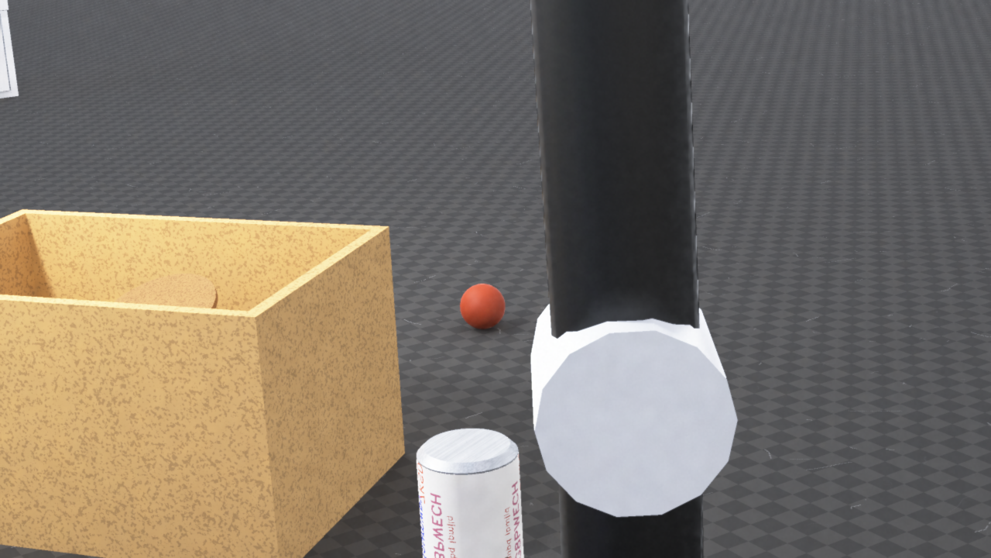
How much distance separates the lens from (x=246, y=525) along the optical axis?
99.9 centimetres

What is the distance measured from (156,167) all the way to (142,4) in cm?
177.7

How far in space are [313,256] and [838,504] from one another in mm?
396

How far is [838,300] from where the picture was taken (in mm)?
1467

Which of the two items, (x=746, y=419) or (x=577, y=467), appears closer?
(x=577, y=467)

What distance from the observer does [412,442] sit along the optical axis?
120.1 cm

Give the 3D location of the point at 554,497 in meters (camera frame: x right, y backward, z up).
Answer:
(0.040, -1.098, -0.146)

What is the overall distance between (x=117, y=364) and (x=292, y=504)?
0.137 metres

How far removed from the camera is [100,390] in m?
1.006

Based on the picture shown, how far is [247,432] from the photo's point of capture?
978 millimetres

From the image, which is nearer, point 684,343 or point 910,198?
point 684,343

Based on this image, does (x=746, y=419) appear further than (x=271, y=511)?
Yes

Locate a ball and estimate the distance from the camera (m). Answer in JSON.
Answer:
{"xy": [482, 306], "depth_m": 1.416}

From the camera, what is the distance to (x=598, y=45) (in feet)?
2.176

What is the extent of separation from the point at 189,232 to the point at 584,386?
555 millimetres

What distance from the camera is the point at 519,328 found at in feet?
4.706

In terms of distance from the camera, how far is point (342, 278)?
3.491 ft

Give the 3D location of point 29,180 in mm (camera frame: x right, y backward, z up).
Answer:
(-596, -2092, 126)
